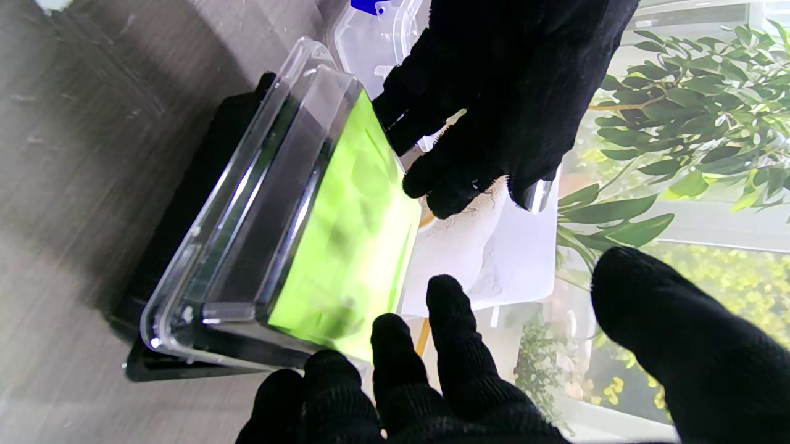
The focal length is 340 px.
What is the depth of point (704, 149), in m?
0.39
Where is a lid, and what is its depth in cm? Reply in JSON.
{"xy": [281, 281], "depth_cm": 11.9}
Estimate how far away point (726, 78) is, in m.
0.43
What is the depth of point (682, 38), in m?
0.49
